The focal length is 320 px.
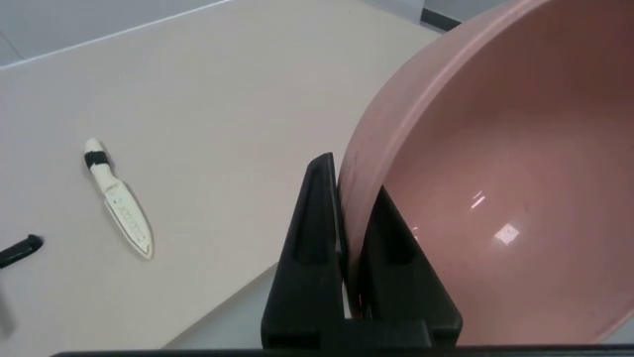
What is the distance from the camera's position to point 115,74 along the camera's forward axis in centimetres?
53.3

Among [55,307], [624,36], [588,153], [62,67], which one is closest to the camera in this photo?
[624,36]

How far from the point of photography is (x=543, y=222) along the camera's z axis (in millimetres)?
150

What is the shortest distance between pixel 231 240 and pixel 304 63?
37.8 cm

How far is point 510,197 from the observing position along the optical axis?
0.496 ft

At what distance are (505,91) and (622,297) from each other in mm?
98

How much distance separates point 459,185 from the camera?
14.8 cm

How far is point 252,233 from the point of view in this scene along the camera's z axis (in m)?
0.332

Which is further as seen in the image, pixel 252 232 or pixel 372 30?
pixel 372 30

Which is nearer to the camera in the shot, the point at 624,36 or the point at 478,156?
the point at 624,36

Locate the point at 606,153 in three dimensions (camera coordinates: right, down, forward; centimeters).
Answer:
(12.3, -1.2, 13.4)

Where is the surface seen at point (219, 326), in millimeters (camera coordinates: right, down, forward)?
(-80, 122, 272)

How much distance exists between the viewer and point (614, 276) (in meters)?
0.135

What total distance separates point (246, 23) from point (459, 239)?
690 mm

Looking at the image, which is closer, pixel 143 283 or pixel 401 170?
pixel 401 170

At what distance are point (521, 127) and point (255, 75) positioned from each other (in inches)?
18.74

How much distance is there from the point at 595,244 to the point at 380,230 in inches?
4.75

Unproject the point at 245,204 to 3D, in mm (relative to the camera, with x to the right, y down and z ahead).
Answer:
(-76, 25, 358)

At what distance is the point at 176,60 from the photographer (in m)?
0.572

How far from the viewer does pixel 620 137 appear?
128 millimetres

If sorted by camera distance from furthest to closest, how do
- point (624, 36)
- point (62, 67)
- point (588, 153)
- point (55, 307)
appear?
1. point (62, 67)
2. point (55, 307)
3. point (588, 153)
4. point (624, 36)

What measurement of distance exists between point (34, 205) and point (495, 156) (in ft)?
1.432

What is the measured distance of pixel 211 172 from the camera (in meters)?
0.390
